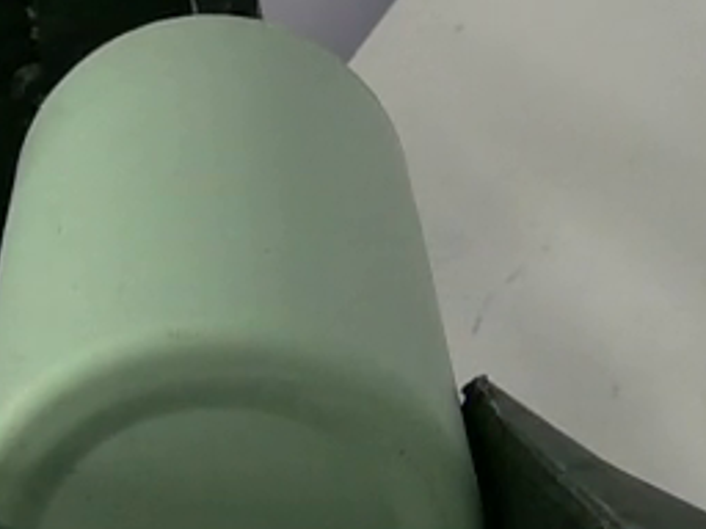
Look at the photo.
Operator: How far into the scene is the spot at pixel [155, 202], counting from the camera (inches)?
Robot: 5.4 inches
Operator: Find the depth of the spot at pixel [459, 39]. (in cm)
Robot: 70.3 centimeters
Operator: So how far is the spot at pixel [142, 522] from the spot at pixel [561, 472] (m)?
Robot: 0.044 meters
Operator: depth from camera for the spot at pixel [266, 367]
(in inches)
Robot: 4.4 inches
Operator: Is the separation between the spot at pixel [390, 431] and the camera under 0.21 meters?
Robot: yes
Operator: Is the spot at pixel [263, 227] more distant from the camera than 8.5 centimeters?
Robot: yes
